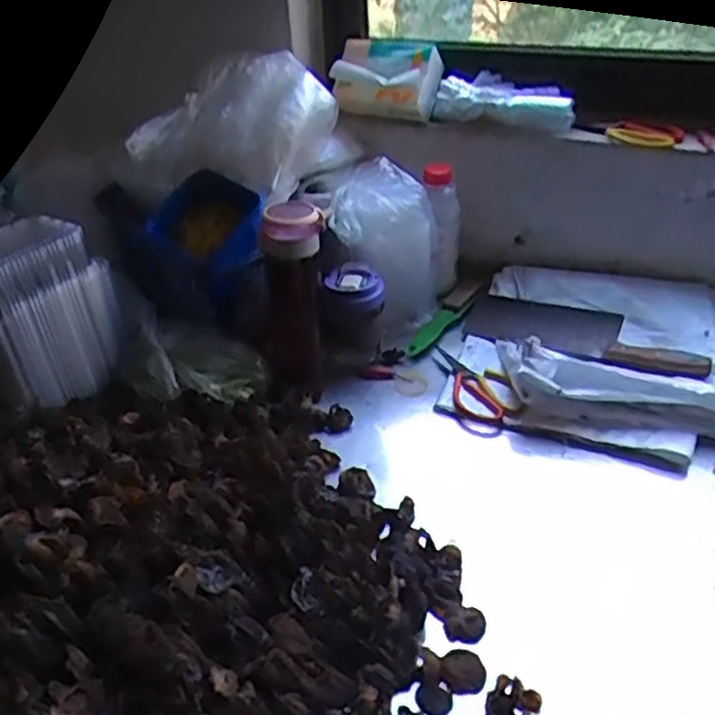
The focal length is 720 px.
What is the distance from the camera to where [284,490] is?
0.72 metres

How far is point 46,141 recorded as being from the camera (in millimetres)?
1167

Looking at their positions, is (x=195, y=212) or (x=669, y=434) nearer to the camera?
(x=669, y=434)

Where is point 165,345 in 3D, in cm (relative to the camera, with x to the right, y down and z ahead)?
(-25.1, -1.6, 93.4)

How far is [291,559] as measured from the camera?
0.66 meters

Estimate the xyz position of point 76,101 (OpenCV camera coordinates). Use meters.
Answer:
(-0.429, -0.392, 1.094)

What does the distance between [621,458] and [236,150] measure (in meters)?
0.61

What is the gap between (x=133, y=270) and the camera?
1.08 m

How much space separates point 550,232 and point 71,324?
2.335ft

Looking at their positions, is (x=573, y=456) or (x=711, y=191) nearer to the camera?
(x=573, y=456)

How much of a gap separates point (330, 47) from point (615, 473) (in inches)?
29.18

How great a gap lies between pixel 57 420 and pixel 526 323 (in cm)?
63.2

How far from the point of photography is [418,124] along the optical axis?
103.8cm

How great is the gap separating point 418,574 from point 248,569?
0.522 ft

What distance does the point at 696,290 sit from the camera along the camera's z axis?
1.02 metres

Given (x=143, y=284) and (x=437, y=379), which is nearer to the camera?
(x=437, y=379)

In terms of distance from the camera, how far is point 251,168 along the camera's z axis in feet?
3.06

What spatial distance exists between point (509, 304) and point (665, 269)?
0.23 meters

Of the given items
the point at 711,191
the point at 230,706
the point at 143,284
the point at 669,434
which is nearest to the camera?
the point at 230,706

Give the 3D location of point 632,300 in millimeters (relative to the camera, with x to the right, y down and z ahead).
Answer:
(385, -80, 1003)

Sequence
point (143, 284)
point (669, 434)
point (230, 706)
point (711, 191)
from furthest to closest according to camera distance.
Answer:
1. point (143, 284)
2. point (711, 191)
3. point (669, 434)
4. point (230, 706)

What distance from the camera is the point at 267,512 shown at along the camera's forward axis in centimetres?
68.4

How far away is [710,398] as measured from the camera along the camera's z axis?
82.7 centimetres
